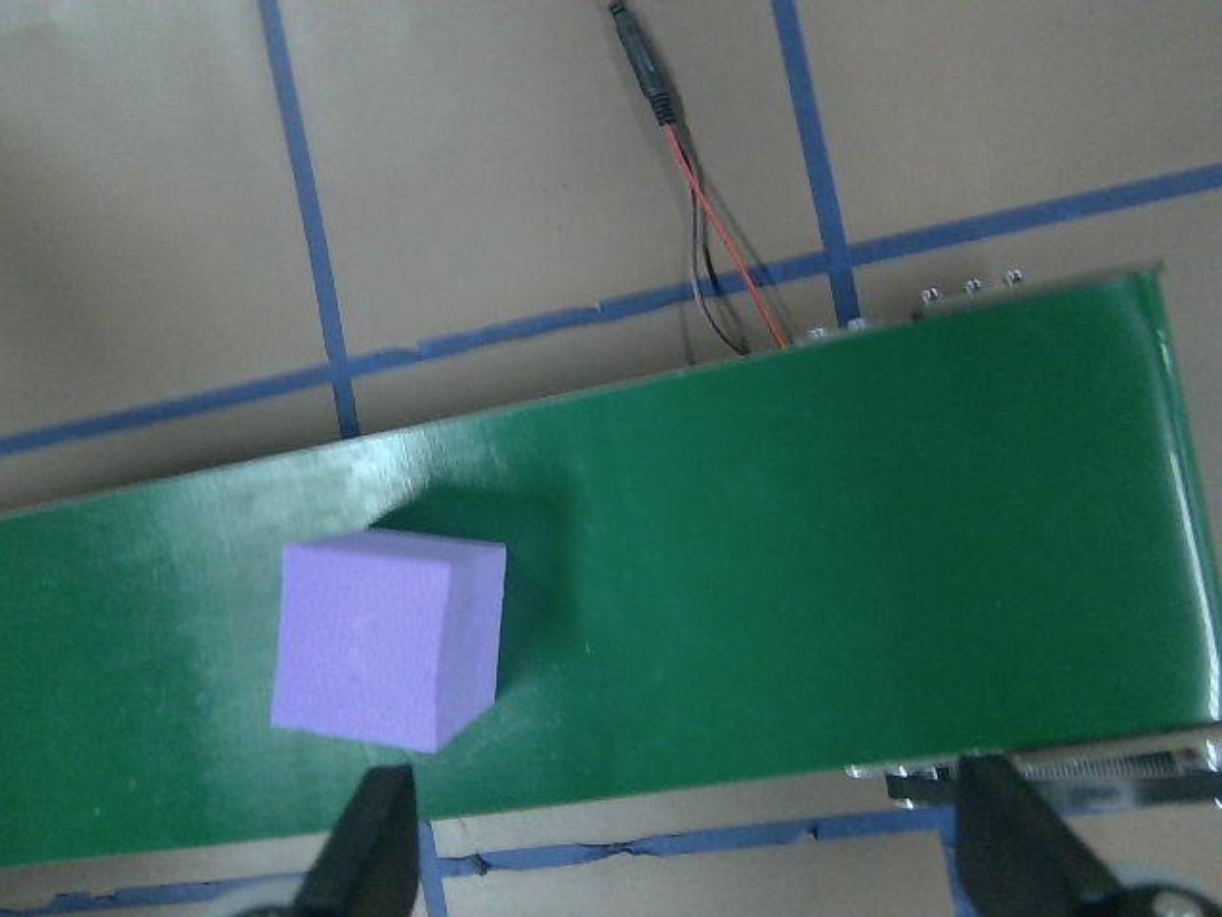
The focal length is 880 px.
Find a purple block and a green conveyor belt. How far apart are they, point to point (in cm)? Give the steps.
Purple block: pixel (388, 612), depth: about 29.0 cm
Green conveyor belt: pixel (919, 539), depth: about 30.7 cm
Gap across the image: about 18.2 cm
Depth gap = 30.7 - 29.0 = 1.7 cm
Distance = sqrt(gap across the image^2 + depth gap^2) = sqrt(18.2^2 + 1.7^2) = 18.3 cm
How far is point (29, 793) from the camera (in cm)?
37.4
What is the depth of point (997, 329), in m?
0.300
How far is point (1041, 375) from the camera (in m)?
0.299
